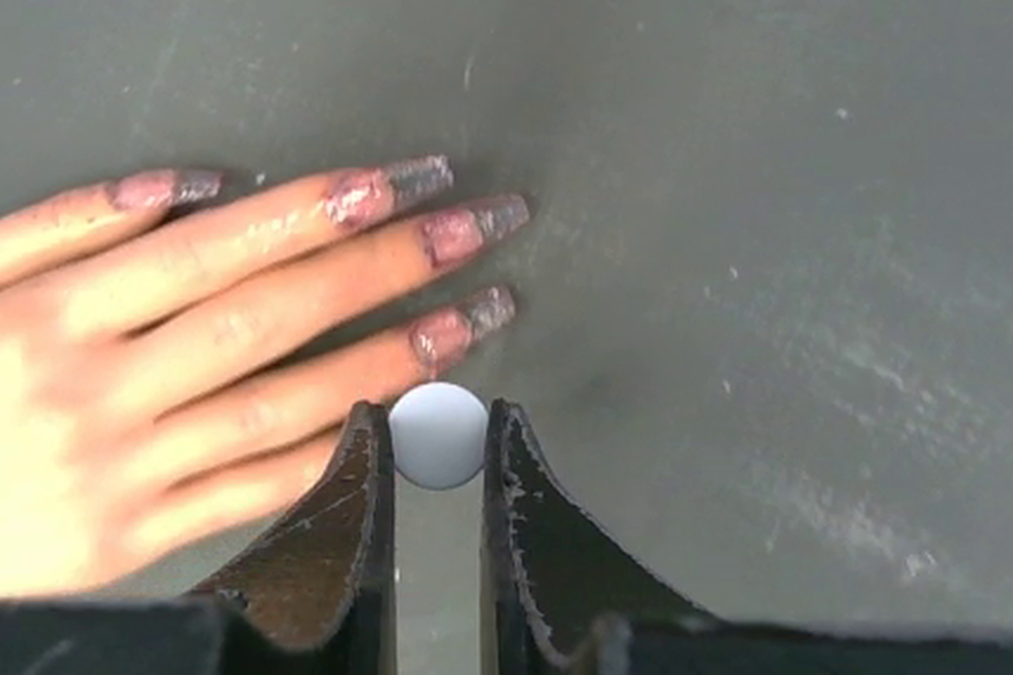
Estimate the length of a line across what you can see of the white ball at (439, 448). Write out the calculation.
True size ≈ 1.5 cm
Edge pixels: (439, 383), (439, 489)
Apparent size = 489 - 383 = 106 px
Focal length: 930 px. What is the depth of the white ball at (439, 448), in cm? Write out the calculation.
Distance = focal length * true size / apparent size = 930 * 1.5 / 106 = 13.2 cm
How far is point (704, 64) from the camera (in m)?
0.192
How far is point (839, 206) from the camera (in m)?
0.188
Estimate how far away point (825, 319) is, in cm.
19.0
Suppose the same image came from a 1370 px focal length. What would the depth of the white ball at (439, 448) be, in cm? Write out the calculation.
Distance = focal length * true size / apparent size = 1370 * 1.5 / 106 = 19.4 cm
